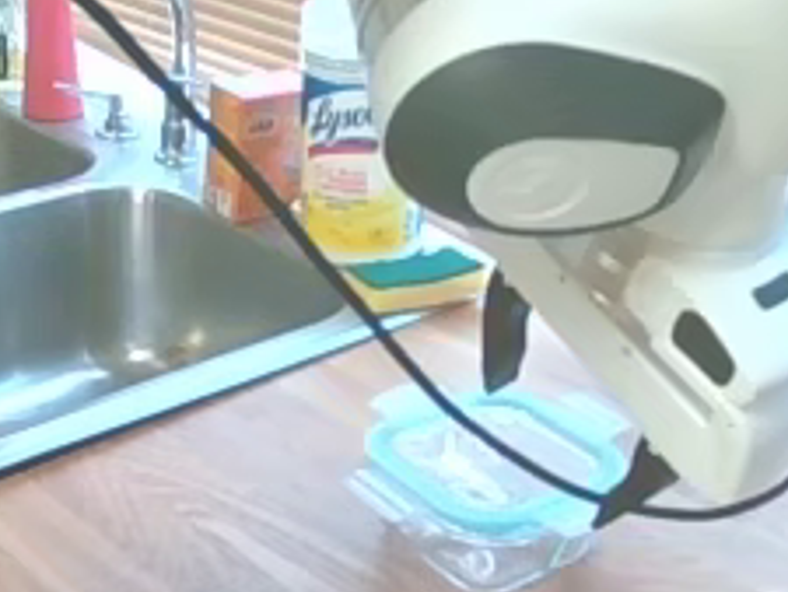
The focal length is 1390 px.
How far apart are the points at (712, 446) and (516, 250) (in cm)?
13.1
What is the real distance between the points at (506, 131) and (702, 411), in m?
0.195
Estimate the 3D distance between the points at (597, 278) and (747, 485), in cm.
10.5
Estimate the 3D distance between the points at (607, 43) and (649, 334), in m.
0.184
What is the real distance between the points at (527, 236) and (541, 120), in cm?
5.2
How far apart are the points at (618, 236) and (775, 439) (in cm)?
10.2
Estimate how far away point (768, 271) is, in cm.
52.9
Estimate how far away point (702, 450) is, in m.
0.585
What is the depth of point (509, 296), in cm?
67.6
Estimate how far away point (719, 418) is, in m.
0.570
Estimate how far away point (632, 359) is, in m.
0.600
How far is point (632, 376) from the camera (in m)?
0.605
